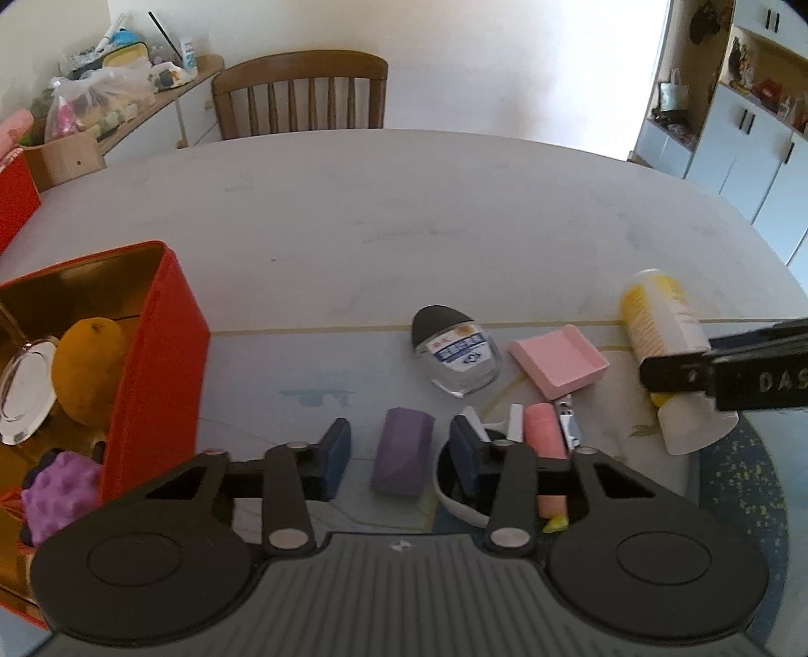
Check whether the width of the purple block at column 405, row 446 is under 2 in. Yes.
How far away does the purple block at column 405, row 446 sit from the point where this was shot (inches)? I'd say 6.0 in.
